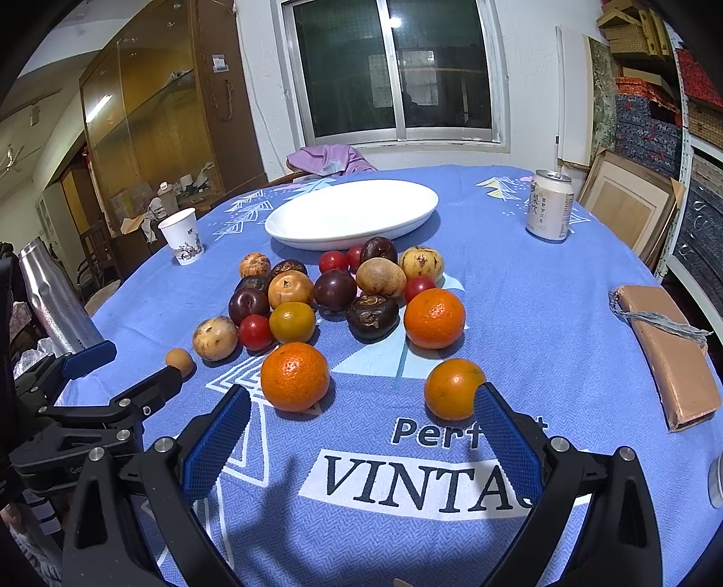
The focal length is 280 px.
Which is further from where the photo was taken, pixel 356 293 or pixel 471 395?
pixel 356 293

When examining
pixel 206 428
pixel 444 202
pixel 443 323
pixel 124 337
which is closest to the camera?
pixel 206 428

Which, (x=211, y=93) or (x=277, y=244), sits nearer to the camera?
(x=277, y=244)

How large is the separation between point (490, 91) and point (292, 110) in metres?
1.10

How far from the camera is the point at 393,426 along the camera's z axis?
16.2 centimetres

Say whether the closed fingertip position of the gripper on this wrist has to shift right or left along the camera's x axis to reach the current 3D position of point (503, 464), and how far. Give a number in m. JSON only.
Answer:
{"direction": "right", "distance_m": 0.047}

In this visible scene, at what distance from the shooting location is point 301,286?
0.24 m

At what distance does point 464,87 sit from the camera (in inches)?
42.42

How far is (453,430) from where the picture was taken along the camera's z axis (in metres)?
0.15

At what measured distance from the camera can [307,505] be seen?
122 millimetres

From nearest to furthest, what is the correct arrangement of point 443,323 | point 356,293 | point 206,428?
point 206,428, point 443,323, point 356,293

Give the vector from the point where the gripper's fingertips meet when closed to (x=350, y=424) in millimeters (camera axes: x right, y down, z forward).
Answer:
(-10, 39, 39)

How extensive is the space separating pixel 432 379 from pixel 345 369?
0.242 feet

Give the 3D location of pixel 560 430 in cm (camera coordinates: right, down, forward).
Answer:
(12.5, 7.8, 13.2)

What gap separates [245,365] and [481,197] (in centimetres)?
46.9

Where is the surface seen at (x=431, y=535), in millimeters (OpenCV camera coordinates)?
(34, 113, 101)

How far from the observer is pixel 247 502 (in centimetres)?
12.4

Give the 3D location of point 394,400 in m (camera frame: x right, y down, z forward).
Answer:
(0.020, 0.061, 0.177)

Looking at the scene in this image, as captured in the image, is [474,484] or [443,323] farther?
[443,323]

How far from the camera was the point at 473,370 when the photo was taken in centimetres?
14.7

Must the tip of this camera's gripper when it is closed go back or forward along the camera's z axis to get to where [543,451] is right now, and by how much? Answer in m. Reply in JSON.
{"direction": "back", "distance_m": 0.068}

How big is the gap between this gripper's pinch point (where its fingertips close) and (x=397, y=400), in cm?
5.7

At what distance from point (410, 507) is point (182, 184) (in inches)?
75.79

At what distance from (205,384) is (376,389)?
0.14m

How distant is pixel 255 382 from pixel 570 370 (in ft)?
0.81

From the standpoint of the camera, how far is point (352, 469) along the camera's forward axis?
0.460 ft

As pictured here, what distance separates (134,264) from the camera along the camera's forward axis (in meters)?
1.31
